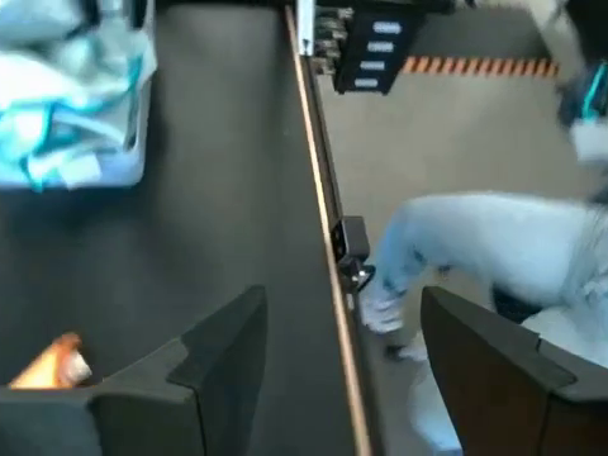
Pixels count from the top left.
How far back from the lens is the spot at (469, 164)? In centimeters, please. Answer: The depth is 170.0 centimeters.
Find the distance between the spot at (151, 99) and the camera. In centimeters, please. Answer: Approximately 52.9 centimeters.
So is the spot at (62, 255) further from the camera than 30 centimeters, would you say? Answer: Yes.
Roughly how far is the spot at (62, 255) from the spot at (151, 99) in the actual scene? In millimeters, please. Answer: ~225 millimeters
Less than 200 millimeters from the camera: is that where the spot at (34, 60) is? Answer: No.
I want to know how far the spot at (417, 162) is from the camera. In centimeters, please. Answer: The camera is 165.8 centimeters from the spot at (417, 162).
